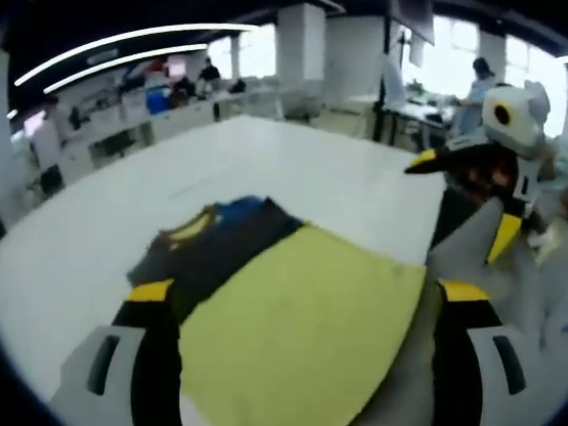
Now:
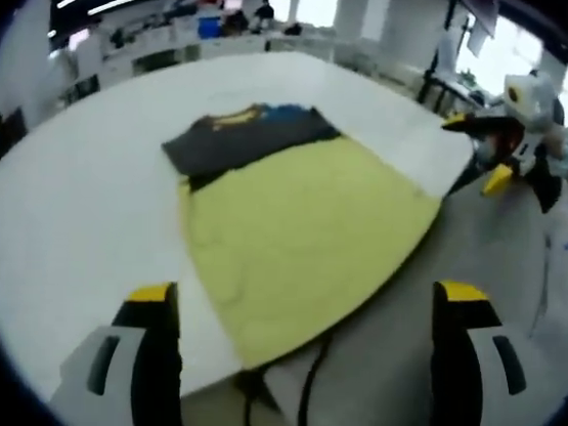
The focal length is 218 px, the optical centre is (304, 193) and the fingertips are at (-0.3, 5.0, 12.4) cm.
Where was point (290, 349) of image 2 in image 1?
out of view
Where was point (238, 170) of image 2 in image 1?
[207, 301]
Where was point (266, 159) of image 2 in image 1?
[232, 279]
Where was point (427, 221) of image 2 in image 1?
[414, 298]
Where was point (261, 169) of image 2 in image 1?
[230, 293]
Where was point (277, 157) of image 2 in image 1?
[243, 273]
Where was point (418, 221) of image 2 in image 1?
[405, 301]
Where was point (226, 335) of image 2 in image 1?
out of view
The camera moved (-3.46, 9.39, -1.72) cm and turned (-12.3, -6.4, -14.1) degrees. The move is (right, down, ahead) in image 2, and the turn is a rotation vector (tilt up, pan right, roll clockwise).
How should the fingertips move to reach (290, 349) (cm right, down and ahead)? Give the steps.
Same point in image 1: out of view, so can't triangulate
Depth: about 16.0 cm
Right of the camera: about -1.3 cm
Down from the camera: about 14.2 cm
Offset = (right, down, depth) - fingertips = (-1.3, 14.2, 16.0) - (-0.3, 5.0, 12.4) = (-1.0, 9.2, 3.6) cm
Between the fingers? no
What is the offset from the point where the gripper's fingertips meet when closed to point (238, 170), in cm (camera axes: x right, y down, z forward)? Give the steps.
Same point in image 1: (207, 301)
Lens distortion: too large to triangulate
Depth: about 31.9 cm
Right of the camera: about -9.9 cm
Down from the camera: about -3.5 cm
Offset = (right, down, depth) - fingertips = (-9.9, -3.5, 31.9) - (-0.3, 5.0, 12.4) = (-9.6, -8.5, 19.5) cm
Between the fingers? no
